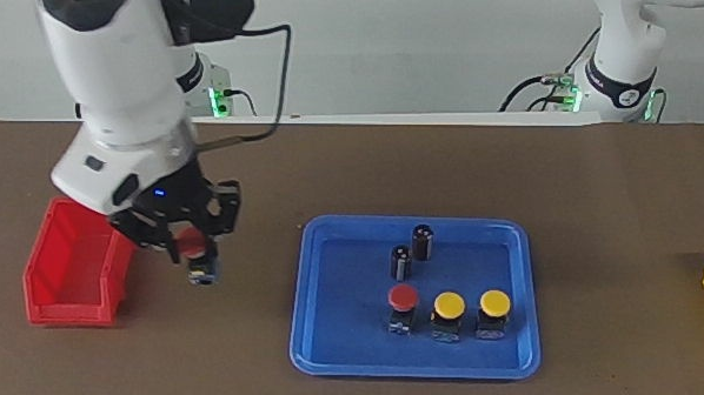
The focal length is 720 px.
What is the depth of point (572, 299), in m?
1.04
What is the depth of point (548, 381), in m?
0.97
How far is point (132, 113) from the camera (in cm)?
60.1
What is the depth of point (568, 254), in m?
1.09
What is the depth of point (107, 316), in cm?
97.8
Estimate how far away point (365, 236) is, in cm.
109.7
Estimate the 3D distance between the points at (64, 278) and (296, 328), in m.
0.35
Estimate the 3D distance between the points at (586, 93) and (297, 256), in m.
0.66
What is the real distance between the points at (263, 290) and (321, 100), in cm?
108.6
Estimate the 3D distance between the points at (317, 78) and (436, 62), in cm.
32.2
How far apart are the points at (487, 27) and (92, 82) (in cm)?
143.9
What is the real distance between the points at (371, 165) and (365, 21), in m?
0.77
